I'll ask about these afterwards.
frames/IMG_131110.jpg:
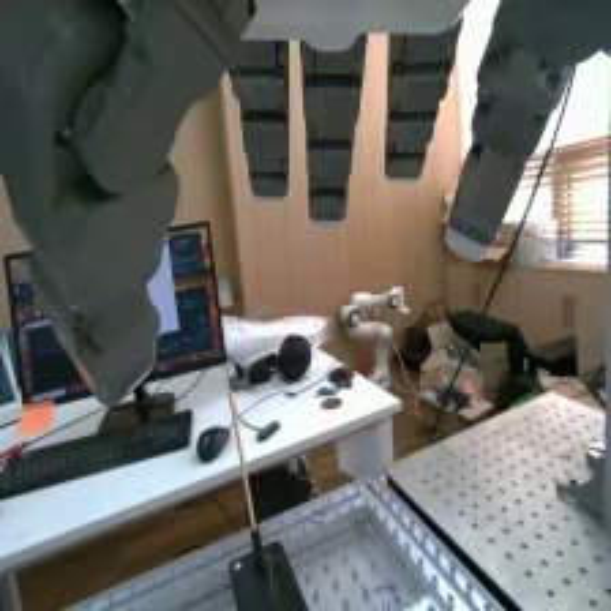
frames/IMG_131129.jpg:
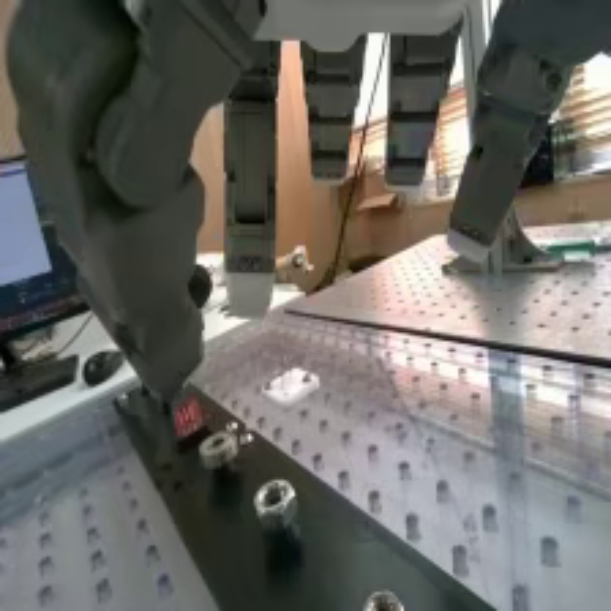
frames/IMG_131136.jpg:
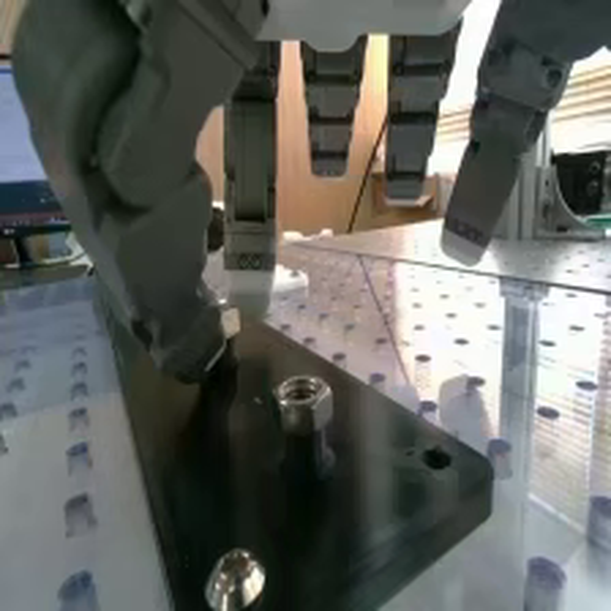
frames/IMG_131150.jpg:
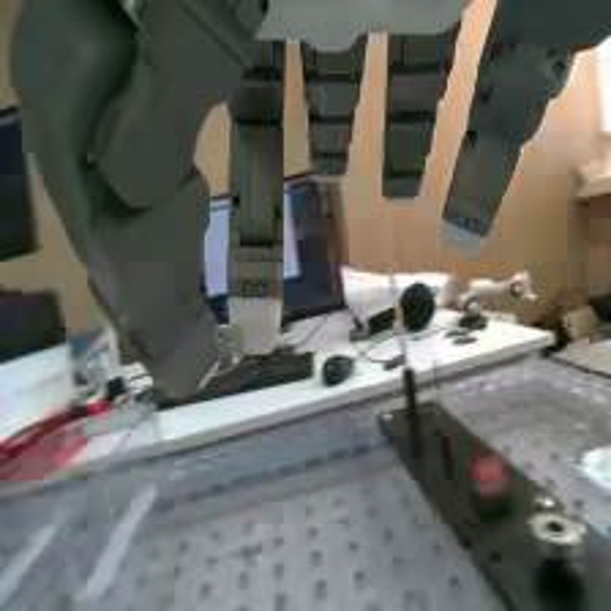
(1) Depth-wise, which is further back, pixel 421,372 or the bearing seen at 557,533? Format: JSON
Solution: {"estimate": "pixel 421,372"}
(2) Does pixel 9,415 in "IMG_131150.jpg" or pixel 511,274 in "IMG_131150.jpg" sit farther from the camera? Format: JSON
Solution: {"estimate": "pixel 511,274 in \"IMG_131150.jpg\""}
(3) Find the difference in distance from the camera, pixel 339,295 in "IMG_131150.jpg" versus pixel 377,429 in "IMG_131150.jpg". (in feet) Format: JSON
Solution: {"estimate_ft": 2.2}
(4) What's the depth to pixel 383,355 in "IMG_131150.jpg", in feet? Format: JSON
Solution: {"estimate_ft": 3.0}
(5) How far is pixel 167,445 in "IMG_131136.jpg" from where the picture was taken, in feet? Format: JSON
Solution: {"estimate_ft": 0.3}
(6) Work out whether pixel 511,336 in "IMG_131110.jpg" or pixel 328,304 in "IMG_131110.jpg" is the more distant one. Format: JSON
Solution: {"estimate": "pixel 328,304 in \"IMG_131110.jpg\""}
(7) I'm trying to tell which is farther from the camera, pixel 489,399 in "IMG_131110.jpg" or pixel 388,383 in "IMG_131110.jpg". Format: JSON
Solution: {"estimate": "pixel 388,383 in \"IMG_131110.jpg\""}
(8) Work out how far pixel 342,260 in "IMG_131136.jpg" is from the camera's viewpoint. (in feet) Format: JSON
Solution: {"estimate_ft": 1.3}
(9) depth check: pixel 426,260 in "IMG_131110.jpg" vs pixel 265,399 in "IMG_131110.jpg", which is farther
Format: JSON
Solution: {"estimate": "pixel 426,260 in \"IMG_131110.jpg\""}
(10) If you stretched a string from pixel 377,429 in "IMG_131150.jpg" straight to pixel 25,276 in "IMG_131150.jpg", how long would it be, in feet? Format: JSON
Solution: {"estimate_ft": 9.9}
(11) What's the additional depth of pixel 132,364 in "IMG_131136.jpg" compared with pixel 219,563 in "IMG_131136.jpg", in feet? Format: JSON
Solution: {"estimate_ft": 0.3}
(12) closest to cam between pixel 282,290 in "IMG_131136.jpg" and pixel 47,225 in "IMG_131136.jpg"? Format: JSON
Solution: {"estimate": "pixel 282,290 in \"IMG_131136.jpg\""}
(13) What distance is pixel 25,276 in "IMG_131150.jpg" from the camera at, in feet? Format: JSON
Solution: {"estimate_ft": 8.5}
